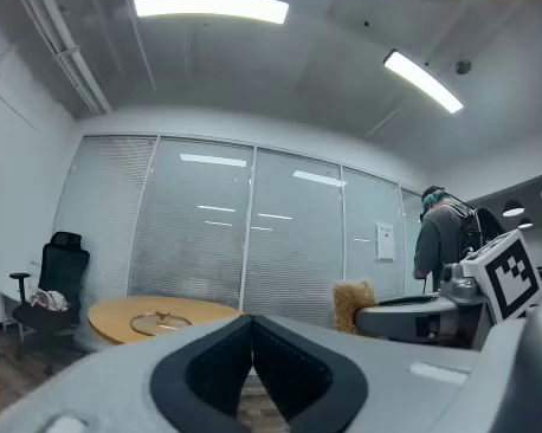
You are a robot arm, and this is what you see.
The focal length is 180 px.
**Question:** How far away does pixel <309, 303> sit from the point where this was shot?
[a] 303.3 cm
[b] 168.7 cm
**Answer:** b

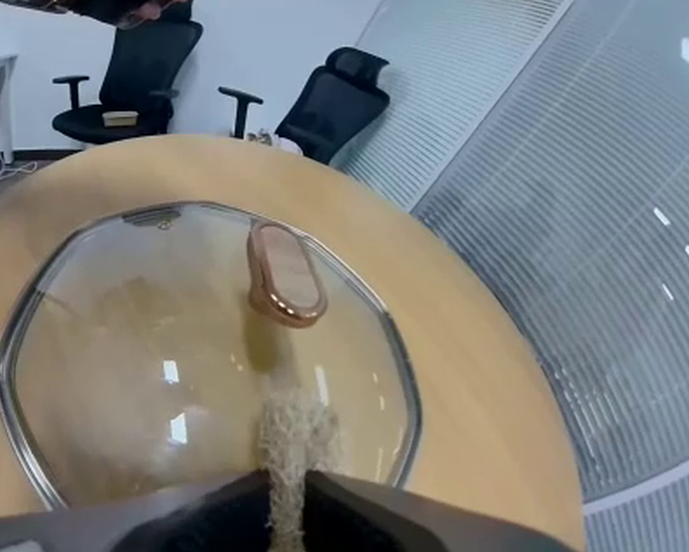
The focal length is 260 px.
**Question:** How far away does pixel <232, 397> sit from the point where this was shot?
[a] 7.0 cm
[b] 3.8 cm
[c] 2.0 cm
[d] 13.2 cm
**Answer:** d

